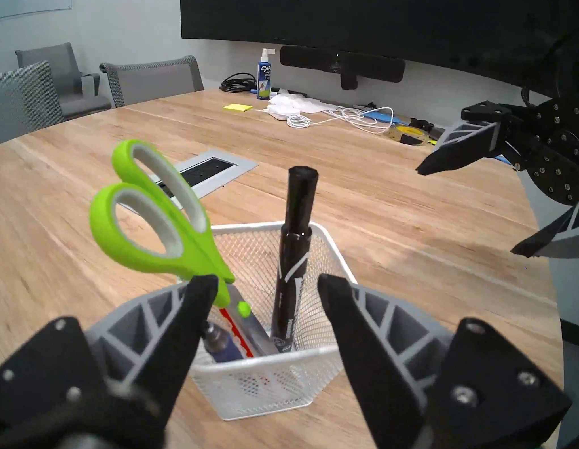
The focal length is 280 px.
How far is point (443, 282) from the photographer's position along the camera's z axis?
31.9cm

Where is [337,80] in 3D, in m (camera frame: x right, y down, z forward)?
(0.207, -0.591, 1.093)

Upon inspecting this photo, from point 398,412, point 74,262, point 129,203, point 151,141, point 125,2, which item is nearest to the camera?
point 398,412

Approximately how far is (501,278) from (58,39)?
2829 mm

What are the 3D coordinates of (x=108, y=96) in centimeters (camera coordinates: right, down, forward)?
(-136.2, -96.3, 182.0)

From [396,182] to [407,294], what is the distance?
28.7 cm

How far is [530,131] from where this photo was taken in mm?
189

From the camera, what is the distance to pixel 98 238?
97mm

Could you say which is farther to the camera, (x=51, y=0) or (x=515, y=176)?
(x=51, y=0)

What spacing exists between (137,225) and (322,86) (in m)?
1.045

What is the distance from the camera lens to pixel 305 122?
0.786 meters

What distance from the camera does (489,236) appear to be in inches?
16.08

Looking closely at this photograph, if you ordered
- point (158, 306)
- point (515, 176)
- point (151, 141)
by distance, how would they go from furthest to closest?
point (515, 176) > point (151, 141) > point (158, 306)

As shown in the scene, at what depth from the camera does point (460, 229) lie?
0.415 metres

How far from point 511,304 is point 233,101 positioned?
0.991 meters

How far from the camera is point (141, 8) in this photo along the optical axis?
1320 millimetres

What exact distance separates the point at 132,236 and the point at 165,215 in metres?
0.231

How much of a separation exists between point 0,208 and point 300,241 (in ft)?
1.566

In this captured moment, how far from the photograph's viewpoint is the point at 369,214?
16.74 inches

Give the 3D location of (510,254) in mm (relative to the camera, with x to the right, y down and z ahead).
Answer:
(320, 47, 374)

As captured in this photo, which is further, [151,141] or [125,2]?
[125,2]

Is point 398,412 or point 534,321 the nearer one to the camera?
point 398,412

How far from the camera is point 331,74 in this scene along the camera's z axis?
1091 millimetres
